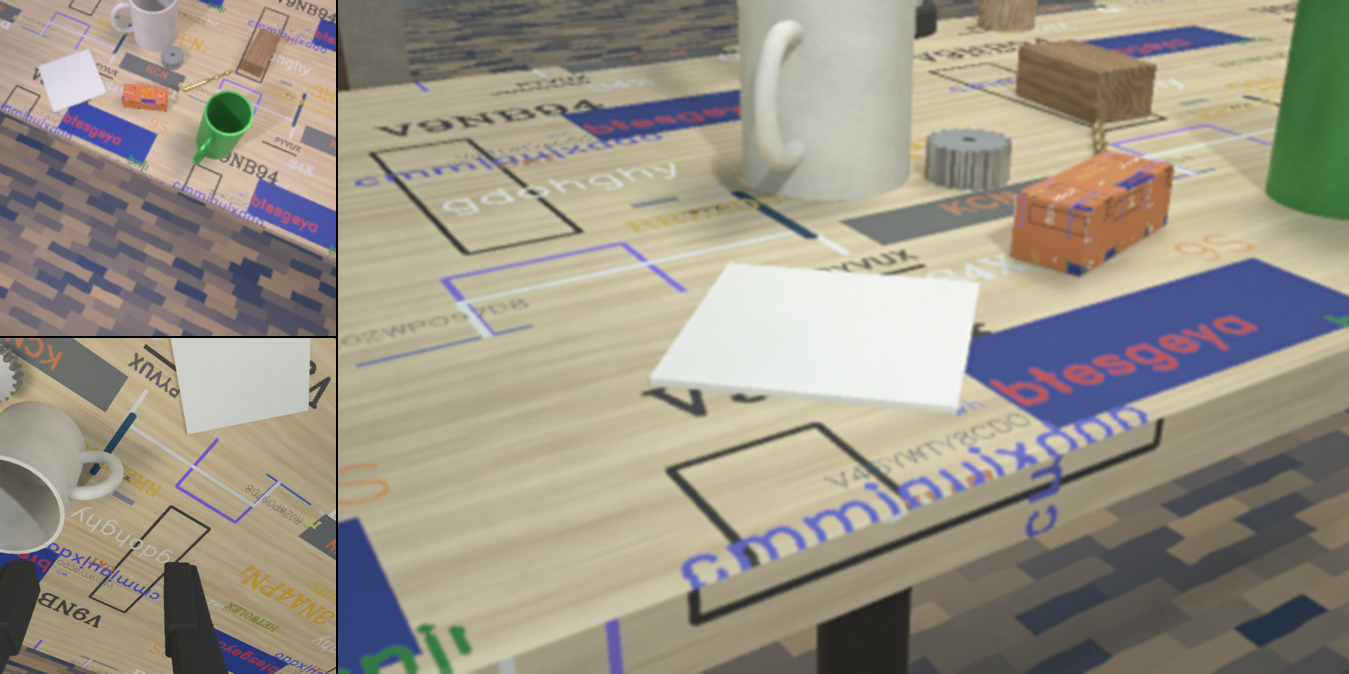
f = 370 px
Prompt: What's the camera's distance to the tile @ column 241, row 379? Answer in cm. No need to be exact. Format: JSON
Response: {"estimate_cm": 28}

Prompt: How much farther than point column 144, row 371 is point column 104, row 525 from the camera? Answer in cm. No need to be exact. Format: JSON
Response: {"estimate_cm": 9}

Prompt: Depth reading at the mug @ column 13, row 492? Answer in cm. No need to be exact. Format: JSON
Response: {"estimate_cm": 31}

Prompt: Estimate the distance from the camera to point column 144, row 655. Answer in cm. No need to be exact. Format: JSON
Response: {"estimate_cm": 50}

Prompt: Is it the case that point column 188, row 338 is closer to the camera than point column 94, row 567? Format: JSON
Response: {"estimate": true}

